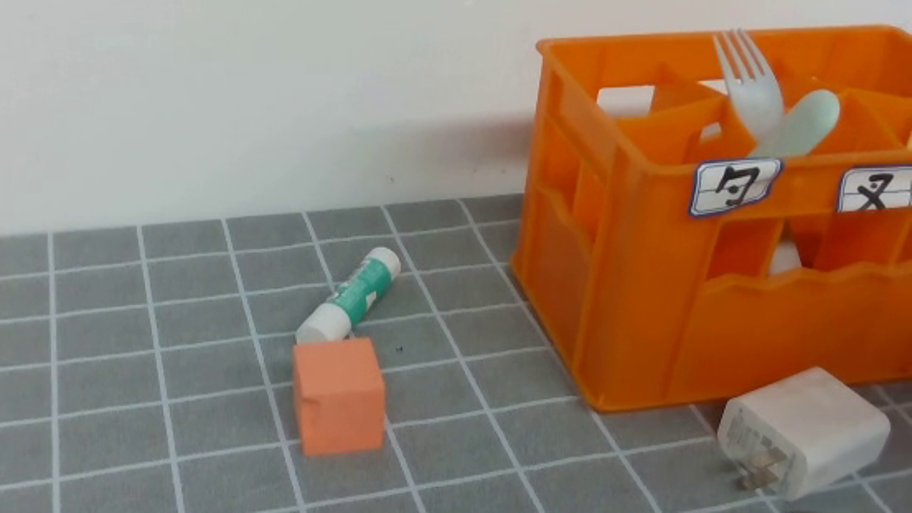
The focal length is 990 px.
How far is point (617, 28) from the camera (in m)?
0.59
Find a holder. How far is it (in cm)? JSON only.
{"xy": [632, 309], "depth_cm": 44.5}
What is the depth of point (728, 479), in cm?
45.0
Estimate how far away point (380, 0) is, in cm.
54.6
